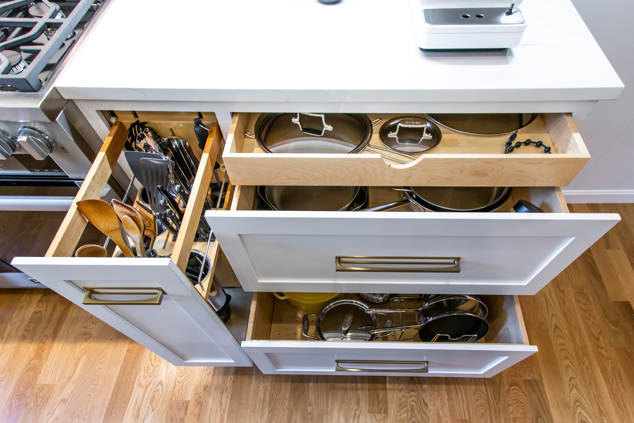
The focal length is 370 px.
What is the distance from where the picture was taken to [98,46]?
2.66 feet

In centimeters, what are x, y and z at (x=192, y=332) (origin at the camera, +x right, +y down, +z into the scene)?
(-29, 28, 87)

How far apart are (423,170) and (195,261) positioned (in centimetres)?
58

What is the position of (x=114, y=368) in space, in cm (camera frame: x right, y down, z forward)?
(-69, 53, 127)

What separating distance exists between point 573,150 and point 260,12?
73cm

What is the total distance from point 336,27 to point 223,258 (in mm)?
707

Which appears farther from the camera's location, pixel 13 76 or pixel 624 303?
pixel 624 303

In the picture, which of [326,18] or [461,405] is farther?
[461,405]

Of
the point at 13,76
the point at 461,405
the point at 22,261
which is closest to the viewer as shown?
the point at 22,261

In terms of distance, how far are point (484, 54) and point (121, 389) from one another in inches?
55.7

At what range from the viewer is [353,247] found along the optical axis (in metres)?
0.75

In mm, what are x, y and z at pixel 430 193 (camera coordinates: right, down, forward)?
(283, -44, 934)

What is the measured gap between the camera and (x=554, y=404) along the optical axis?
116 cm

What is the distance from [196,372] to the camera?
1.26 meters

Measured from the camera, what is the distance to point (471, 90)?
70cm

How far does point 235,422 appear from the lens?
116 centimetres

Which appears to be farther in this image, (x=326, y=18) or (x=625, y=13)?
(x=625, y=13)

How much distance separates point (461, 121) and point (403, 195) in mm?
222

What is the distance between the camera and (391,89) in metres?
0.70

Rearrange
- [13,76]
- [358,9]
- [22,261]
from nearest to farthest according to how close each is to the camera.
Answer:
[22,261] < [13,76] < [358,9]

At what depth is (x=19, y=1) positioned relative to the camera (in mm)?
926

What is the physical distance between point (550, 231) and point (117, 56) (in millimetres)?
914

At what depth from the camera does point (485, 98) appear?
71cm
